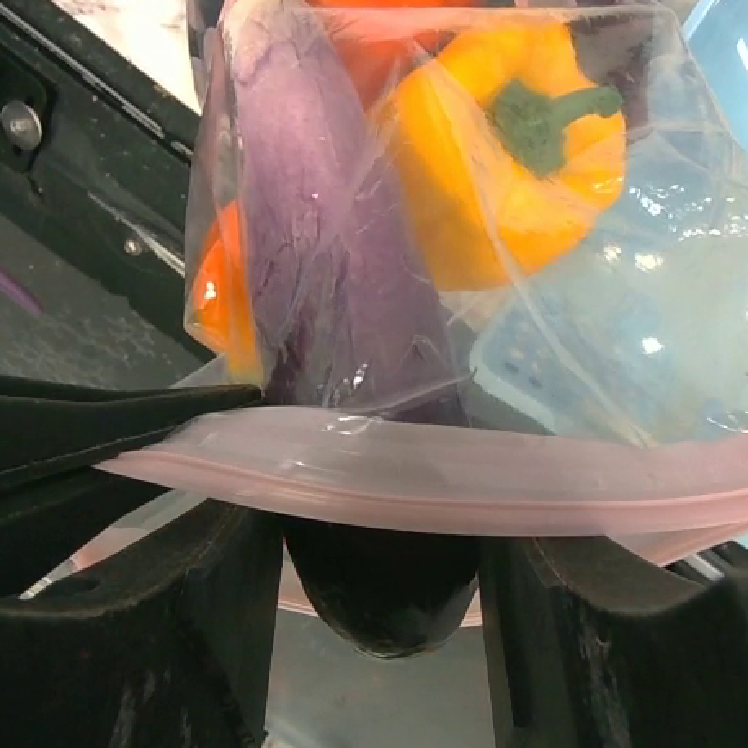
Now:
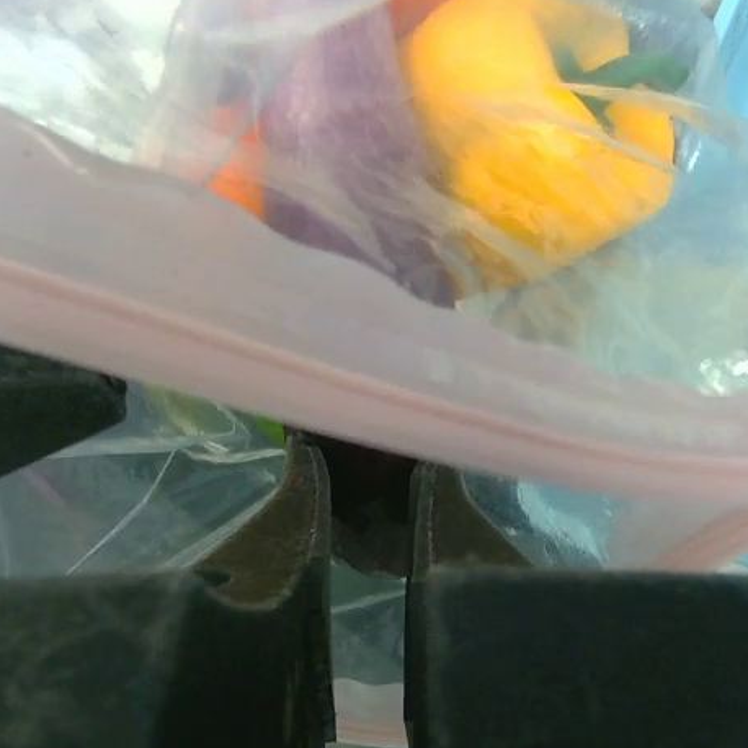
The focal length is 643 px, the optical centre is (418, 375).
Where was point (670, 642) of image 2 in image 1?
on the gripper
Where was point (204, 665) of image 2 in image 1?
on the gripper
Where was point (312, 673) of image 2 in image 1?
on the gripper
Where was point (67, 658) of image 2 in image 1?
on the gripper
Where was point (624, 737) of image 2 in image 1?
on the gripper
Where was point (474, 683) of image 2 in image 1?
on the gripper
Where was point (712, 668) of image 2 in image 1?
on the gripper
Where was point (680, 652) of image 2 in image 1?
on the gripper
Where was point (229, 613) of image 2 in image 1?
on the gripper
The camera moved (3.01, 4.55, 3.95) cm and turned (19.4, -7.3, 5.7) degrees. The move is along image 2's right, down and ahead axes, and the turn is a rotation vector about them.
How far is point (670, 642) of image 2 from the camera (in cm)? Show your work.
Same point in image 1: it moves with the camera, so can't triangulate
Depth by eye ≈ 3.1 cm
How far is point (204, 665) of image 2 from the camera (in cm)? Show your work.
Same point in image 1: it moves with the camera, so can't triangulate
Depth by eye ≈ 4.3 cm
